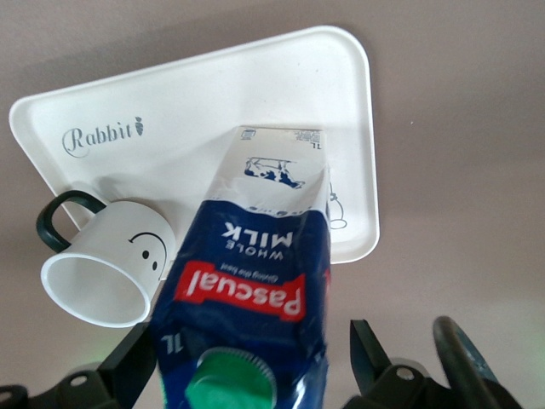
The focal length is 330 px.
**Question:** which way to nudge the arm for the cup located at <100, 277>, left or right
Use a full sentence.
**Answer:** To bring the tool in line with the cup located at <100, 277>, nudge it left.

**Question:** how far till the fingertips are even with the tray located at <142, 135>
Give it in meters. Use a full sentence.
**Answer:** Moving straight along its axis, the tool tip reaches the level of the tray located at <142, 135> after 0.139 m.

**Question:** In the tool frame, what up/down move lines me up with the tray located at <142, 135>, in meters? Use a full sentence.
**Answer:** The up/down offset of the tray located at <142, 135> from the tool axis, in the gripper's frame, is 0.106 m up.

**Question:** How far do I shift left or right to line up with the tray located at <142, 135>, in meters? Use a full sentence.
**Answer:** Compared with the fingertips, the tray located at <142, 135> sits off to the side by 0.104 m left.

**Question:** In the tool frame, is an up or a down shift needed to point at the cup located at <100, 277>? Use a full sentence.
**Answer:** In the end effector's frame, pointing straight at the cup located at <100, 277> requires the gripper to move down.

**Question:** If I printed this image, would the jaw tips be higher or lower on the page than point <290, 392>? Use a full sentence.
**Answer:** The jaw tips are higher in the image.

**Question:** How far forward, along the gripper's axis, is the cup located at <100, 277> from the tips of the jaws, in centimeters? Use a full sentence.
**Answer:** Along the gripper's pointing direction, the cup located at <100, 277> lies ahead of the fingertips by 15.0 cm.

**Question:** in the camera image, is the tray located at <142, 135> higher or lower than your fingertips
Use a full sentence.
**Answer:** In the camera image, the tray located at <142, 135> appears higher than the fingertips.

